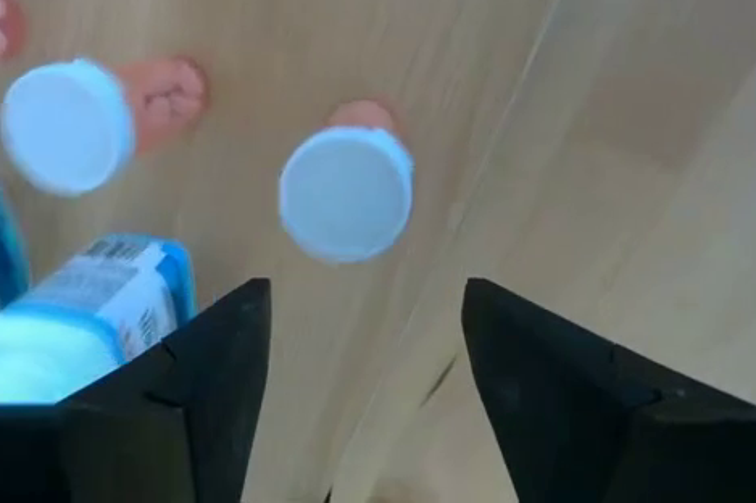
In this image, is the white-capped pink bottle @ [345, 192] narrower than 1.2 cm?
No.
